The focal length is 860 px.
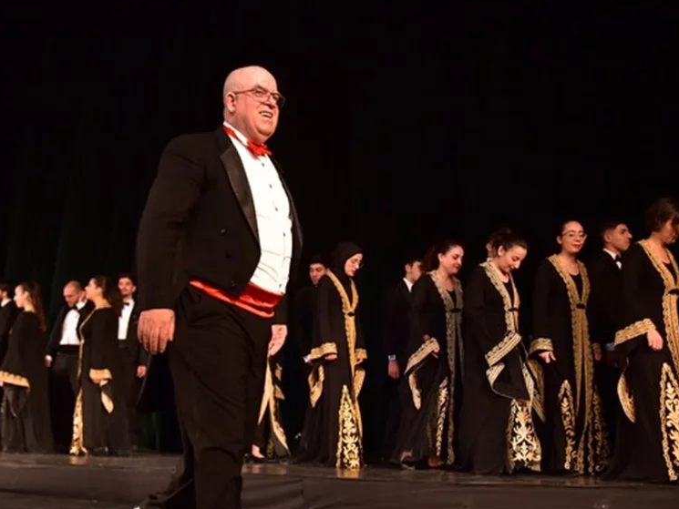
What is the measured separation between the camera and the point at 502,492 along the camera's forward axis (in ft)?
13.0

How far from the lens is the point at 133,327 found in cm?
708

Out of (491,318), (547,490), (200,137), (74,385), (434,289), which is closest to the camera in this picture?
(200,137)

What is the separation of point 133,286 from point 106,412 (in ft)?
3.64

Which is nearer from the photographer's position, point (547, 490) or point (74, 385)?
point (547, 490)

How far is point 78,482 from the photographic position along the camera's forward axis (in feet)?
16.1

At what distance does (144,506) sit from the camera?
2.49 metres

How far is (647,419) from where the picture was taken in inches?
166

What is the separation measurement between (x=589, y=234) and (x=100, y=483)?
415cm

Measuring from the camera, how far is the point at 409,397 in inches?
240

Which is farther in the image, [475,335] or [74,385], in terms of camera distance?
[74,385]

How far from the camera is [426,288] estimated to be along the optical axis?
594 cm

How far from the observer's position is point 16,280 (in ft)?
32.1

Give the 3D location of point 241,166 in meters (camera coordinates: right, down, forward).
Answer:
(-0.27, -0.25, 2.43)

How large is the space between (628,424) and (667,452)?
34 cm

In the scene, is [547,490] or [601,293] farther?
[601,293]

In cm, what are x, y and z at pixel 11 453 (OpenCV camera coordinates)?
(-252, 153, 654)

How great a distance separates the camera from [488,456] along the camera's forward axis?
4.81m

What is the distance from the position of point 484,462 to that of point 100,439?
144 inches

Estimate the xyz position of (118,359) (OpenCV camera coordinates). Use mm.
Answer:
(-1854, 878, 7167)

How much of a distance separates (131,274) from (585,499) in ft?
16.7

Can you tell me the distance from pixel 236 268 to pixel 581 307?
3462mm

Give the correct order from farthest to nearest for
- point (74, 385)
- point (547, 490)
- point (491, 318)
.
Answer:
point (74, 385) → point (491, 318) → point (547, 490)
